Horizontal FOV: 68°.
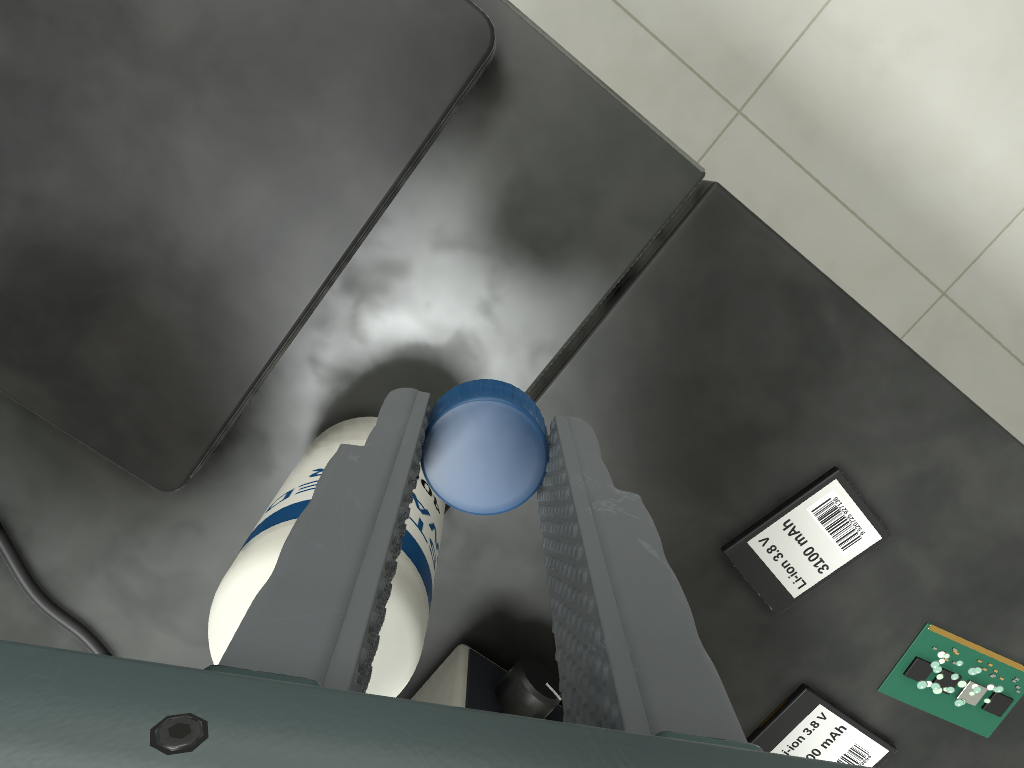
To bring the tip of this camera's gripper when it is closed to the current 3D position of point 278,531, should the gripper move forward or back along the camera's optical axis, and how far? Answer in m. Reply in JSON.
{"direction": "forward", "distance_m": 0.030}

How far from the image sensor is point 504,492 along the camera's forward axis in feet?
0.652

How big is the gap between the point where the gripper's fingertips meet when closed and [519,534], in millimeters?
161

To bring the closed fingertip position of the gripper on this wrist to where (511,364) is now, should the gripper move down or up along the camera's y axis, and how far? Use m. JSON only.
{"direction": "up", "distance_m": 0.025}

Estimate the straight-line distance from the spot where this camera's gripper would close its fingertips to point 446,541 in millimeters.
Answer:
164

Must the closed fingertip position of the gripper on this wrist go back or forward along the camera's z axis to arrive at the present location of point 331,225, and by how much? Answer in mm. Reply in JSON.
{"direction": "forward", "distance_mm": 79}

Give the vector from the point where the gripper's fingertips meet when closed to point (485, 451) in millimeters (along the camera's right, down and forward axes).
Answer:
(1, 1, -12)

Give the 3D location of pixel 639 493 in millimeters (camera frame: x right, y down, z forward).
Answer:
(60, 51, 353)

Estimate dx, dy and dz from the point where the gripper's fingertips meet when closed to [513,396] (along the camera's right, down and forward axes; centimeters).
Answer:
(0.8, -1.3, -0.9)

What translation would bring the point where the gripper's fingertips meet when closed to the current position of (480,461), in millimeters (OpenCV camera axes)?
(-1, 4, -11)

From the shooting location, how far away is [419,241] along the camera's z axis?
317 millimetres

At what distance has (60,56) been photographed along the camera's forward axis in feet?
0.880

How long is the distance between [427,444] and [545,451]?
3.1 centimetres

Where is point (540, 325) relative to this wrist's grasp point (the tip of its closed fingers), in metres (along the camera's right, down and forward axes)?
(0.020, -0.042, 0.121)

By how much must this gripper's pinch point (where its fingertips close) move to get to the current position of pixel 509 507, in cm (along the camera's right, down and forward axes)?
(0.7, 1.6, -0.8)

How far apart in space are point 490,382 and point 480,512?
35 millimetres

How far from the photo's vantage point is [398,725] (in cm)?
7.1

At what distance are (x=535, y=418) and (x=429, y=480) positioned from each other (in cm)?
3.2

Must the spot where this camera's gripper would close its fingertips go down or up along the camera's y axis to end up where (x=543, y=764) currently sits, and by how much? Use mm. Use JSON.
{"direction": "down", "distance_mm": 19}

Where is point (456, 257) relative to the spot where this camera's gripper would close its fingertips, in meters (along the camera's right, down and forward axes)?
(-0.016, -0.070, 0.112)
